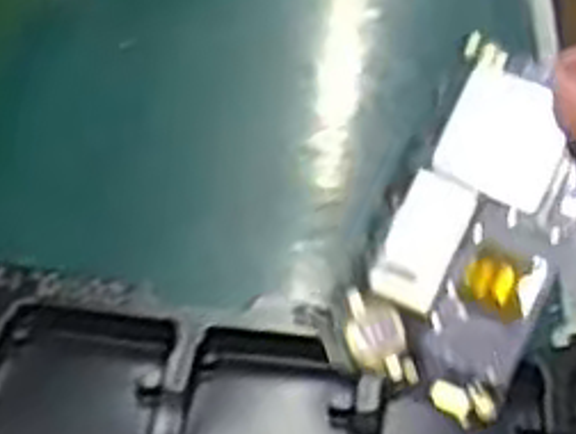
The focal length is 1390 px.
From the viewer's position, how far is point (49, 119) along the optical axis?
33.58 inches

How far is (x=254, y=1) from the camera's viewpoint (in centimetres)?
102.4

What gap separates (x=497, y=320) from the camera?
46.7 centimetres

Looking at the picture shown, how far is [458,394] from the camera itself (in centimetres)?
46.3

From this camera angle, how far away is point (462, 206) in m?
0.479

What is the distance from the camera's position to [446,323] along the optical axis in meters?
0.469

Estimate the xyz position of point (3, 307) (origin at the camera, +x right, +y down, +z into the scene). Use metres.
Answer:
(-0.124, 0.040, 0.627)

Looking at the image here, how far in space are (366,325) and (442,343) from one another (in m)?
0.027

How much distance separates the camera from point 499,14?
1026 millimetres

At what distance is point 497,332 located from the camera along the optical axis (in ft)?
1.527

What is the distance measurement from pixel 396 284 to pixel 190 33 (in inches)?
21.08

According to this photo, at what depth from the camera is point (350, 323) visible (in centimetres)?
47.6

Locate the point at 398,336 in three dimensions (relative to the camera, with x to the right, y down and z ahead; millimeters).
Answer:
(37, 41, 471)

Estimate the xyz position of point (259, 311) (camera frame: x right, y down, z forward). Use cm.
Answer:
(-1.3, 4.4, 65.3)
